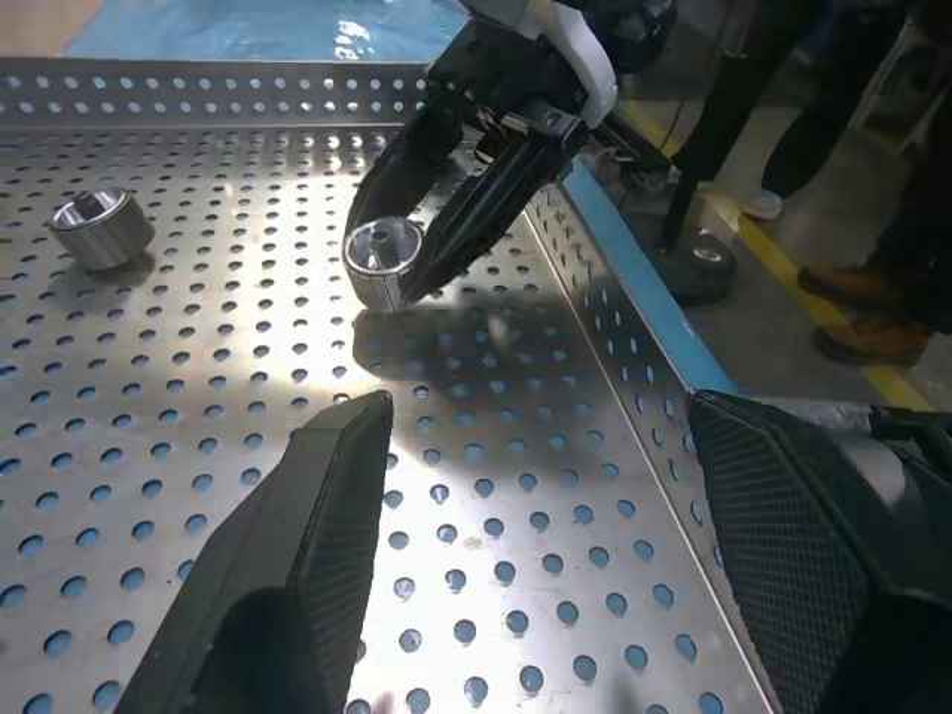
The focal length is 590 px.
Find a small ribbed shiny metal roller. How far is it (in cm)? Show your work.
Position in the image: (104, 229)
Edges: (70, 253), (136, 204)
Apparent size = √((136 - 70)² + (253 - 204)²) = 82 px
Actual size ≈ 3.4 cm
Depth = focal length × actual size / apparent size = 590 × 3.4 / 82 = 24.5 cm
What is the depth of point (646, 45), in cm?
23.1
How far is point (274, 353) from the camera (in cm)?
22.9
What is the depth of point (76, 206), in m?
0.25
